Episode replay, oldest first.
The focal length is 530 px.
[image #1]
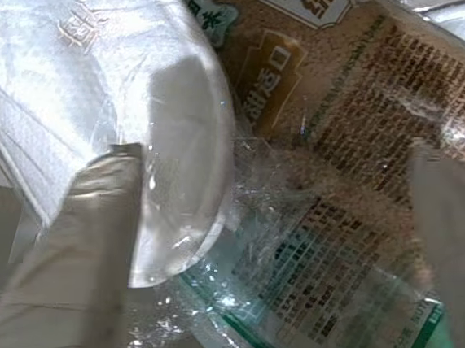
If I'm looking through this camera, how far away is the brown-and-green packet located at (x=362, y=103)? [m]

0.236

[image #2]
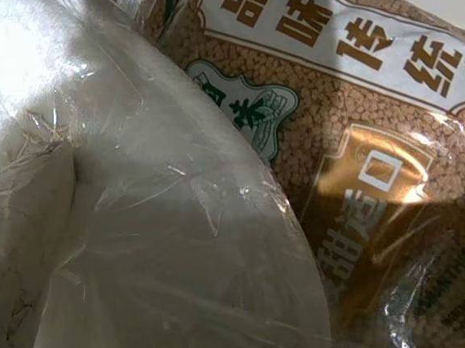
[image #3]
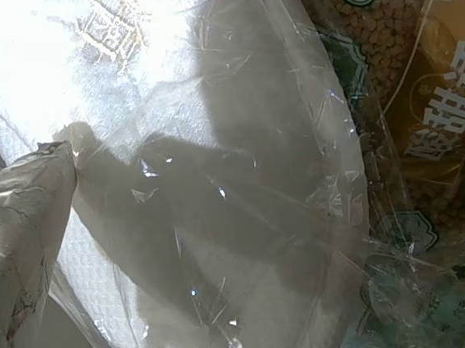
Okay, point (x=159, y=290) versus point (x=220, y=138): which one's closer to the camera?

point (x=220, y=138)

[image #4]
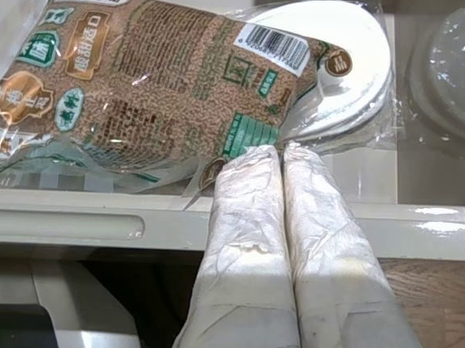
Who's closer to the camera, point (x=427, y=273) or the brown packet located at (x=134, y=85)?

brown packet located at (x=134, y=85)

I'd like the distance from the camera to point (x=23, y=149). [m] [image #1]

0.227

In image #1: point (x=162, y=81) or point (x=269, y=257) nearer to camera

point (x=162, y=81)

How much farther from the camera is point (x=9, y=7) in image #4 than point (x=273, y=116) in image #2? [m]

0.339

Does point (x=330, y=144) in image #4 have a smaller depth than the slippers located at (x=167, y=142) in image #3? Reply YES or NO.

NO

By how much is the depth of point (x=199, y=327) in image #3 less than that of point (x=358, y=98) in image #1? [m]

0.100

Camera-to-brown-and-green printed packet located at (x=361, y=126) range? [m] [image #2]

0.139

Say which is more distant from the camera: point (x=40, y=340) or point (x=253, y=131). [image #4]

point (x=40, y=340)

